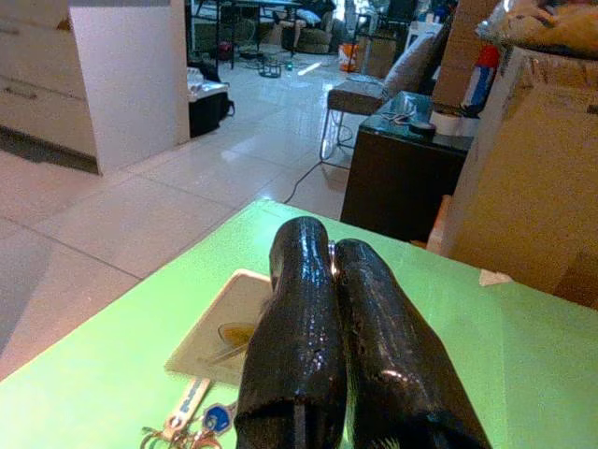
Operator: The spot at pixel <243, 260> and the spot at pixel <516, 36>: which of them is farther from the lens? Format: JSON
Robot: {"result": "spot at pixel <516, 36>"}
Operator: I want to know how far the spot at pixel <369, 143> is from the camera. Use millimeters. Format: JSON
Robot: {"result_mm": 912}
Operator: Camera distance of the spot at pixel <523, 166>? Use millimeters. Format: JSON
Robot: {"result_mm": 463}
